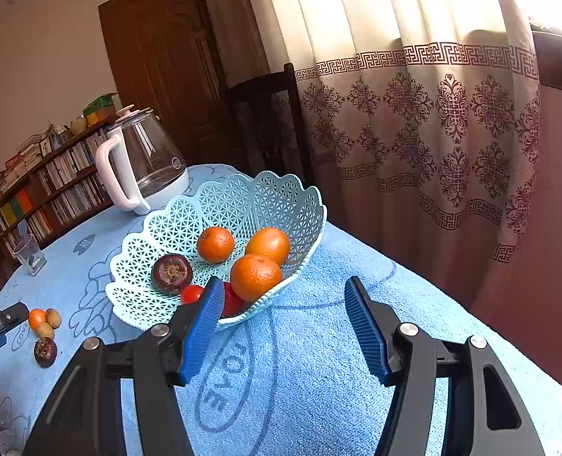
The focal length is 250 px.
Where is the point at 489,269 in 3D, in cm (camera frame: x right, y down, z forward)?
(50.3, 10.7, 43.9)

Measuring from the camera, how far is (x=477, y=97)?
36.8cm

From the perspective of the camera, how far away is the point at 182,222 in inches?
11.54

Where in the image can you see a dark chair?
(269, 115)

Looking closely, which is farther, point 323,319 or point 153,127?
point 153,127

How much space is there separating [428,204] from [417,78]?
1.100 ft

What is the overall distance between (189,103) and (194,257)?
5.646ft

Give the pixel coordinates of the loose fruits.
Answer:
[44,328]

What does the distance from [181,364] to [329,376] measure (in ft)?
0.330

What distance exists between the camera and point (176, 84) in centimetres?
148.6

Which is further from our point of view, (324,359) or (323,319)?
(323,319)

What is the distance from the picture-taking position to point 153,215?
27.5 cm

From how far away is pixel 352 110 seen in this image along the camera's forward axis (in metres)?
0.773

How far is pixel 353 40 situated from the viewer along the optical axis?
21.30 inches

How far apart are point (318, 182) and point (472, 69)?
0.859 metres

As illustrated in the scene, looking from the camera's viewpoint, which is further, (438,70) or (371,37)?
(371,37)

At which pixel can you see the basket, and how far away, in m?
(220, 200), 0.306 m

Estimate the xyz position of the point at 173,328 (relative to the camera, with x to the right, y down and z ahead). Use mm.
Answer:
(-39, 37, 80)

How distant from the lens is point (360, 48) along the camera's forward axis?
1.790ft

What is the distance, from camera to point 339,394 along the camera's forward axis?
117mm
